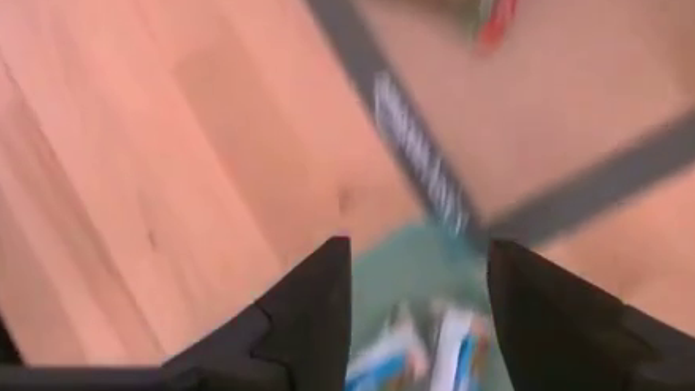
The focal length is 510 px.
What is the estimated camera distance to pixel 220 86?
30.4 cm

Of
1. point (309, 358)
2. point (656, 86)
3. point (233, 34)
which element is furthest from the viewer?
point (233, 34)

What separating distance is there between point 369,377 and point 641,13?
0.785 feet

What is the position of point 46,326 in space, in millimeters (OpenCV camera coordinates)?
(-193, 84, 334)

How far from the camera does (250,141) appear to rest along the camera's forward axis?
0.301m

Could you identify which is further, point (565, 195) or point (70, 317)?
point (70, 317)

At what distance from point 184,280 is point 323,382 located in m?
0.244

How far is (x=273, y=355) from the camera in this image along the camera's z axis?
62 millimetres

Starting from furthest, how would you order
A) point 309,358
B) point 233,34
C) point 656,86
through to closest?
point 233,34, point 656,86, point 309,358

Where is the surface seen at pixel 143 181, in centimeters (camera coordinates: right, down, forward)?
(-12.5, -0.9, 31.7)

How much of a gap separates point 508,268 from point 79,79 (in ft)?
1.044

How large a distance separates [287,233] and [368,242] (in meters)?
0.047

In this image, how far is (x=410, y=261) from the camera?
0.281 m

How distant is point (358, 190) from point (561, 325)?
0.217 meters

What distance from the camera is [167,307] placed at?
31.4 centimetres

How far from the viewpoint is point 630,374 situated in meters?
0.057

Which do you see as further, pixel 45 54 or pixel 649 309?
pixel 45 54

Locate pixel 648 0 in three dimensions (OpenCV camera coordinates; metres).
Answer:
(0.156, -0.101, 0.254)

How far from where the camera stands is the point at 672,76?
252 millimetres

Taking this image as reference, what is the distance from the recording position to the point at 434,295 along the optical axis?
0.913 ft

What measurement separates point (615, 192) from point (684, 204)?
0.034 meters

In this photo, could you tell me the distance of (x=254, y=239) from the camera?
0.301 m

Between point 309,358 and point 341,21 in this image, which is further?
point 341,21
